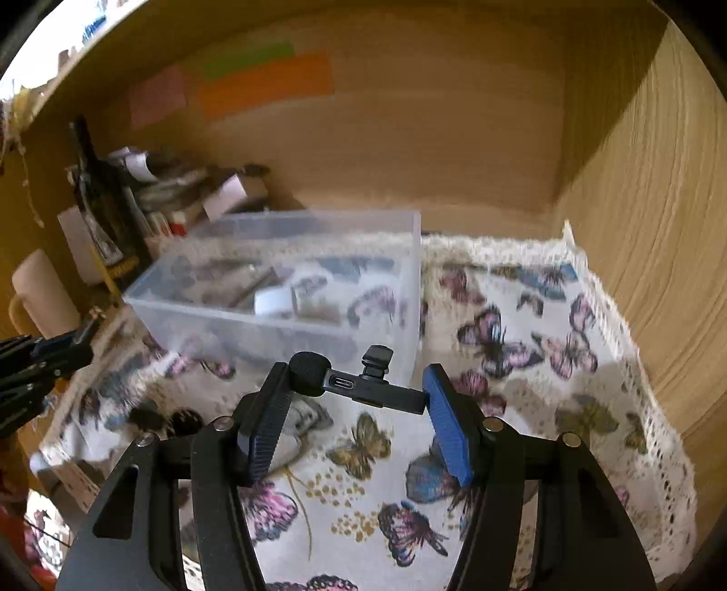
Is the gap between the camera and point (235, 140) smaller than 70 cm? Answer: yes
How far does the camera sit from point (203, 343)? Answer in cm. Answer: Point (203, 343) sits about 20.4 cm away.
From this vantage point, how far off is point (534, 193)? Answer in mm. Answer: Around 324 mm.
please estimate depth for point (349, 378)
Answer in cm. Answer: It's roughly 11.1 cm from the lens.
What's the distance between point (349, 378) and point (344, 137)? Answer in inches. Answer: Approximately 13.0 in.
